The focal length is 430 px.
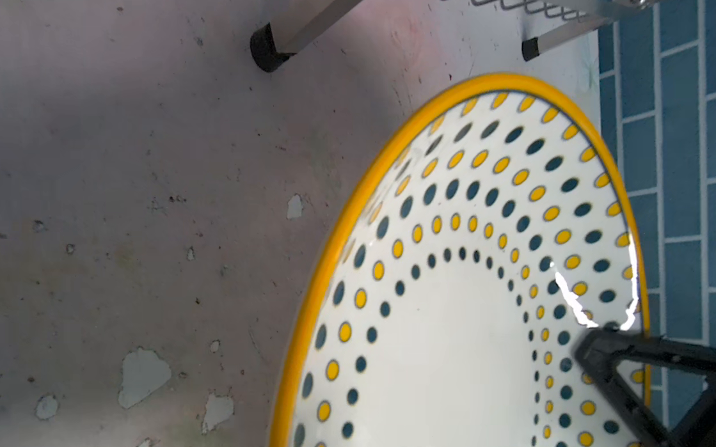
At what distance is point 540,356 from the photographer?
218 mm

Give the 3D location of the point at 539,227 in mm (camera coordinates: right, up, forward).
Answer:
(78, -4, 208)

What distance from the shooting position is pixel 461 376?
189 millimetres

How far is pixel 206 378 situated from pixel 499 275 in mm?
136

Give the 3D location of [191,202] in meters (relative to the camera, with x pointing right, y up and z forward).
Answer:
(-0.065, 0.007, 0.163)

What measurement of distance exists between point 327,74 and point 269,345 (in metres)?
0.13

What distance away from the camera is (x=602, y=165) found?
200 millimetres

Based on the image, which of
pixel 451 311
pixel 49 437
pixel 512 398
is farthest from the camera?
pixel 512 398

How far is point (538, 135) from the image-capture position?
184 millimetres

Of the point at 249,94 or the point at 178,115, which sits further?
the point at 249,94

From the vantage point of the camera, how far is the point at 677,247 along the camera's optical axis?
0.63 metres

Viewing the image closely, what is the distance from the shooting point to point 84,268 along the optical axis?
13.0cm

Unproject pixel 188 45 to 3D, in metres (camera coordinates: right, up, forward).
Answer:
(-0.067, 0.063, 0.172)

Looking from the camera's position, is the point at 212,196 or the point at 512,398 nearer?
the point at 212,196

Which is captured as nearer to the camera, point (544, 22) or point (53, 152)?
point (53, 152)

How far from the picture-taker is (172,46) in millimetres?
166

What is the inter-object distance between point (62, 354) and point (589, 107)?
608mm

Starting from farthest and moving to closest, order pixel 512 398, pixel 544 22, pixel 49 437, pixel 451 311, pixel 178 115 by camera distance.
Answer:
pixel 544 22 > pixel 512 398 > pixel 451 311 > pixel 178 115 > pixel 49 437

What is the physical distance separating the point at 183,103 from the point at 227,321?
0.08 meters

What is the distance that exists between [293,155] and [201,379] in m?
0.10

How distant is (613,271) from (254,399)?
170 millimetres

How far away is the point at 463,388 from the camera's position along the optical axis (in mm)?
190

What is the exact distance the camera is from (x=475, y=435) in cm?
19.3
